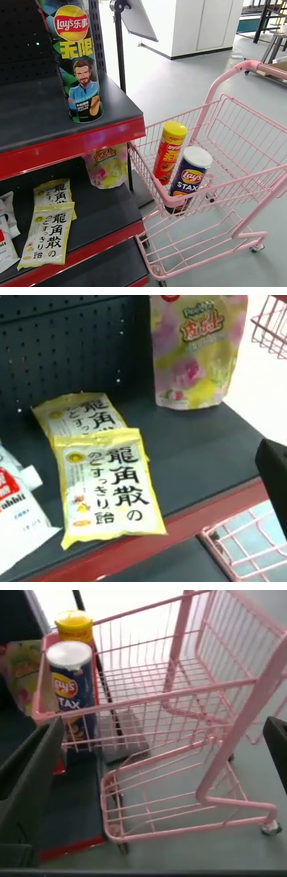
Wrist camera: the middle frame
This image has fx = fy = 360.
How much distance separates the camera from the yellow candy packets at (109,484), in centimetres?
approximately 50 centimetres

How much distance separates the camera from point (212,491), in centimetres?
approximately 54 centimetres

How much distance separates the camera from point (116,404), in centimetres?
approximately 67 centimetres

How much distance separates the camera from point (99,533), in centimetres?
approximately 44 centimetres

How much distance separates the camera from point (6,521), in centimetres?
approximately 43 centimetres

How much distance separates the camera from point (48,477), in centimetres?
approximately 52 centimetres

